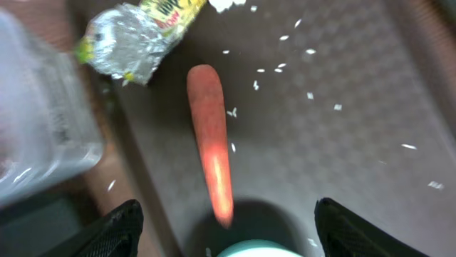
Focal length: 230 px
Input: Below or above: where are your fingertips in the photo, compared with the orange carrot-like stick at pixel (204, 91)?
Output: Below.
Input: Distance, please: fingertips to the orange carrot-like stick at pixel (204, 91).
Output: 11.5 centimeters.
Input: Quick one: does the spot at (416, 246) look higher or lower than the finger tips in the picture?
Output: Lower.
